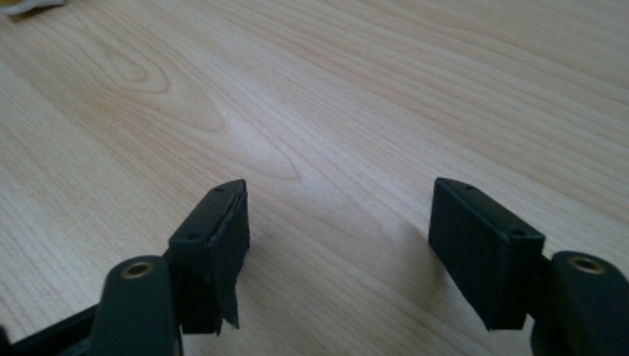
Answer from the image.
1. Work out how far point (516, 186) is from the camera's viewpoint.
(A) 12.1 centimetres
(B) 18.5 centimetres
A
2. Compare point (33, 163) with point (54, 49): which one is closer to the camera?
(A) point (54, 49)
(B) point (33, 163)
B
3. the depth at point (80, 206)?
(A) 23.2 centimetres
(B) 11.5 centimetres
B
